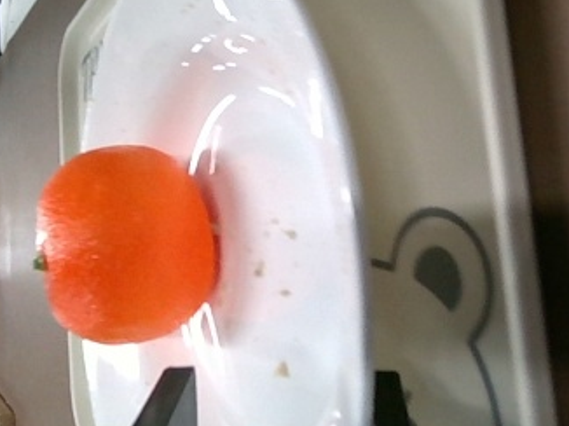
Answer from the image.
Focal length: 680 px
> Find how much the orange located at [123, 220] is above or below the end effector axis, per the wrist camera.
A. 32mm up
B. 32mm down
A
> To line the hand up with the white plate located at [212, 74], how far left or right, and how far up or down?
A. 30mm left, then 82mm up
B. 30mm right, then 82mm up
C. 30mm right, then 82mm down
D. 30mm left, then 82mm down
A
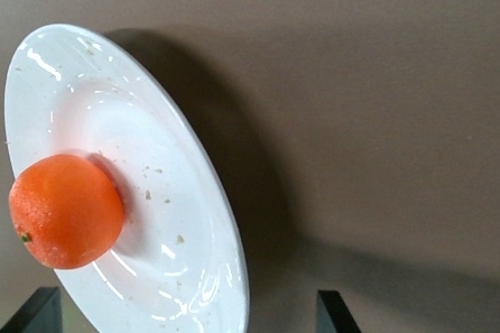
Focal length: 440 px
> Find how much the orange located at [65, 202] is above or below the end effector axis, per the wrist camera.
12mm up
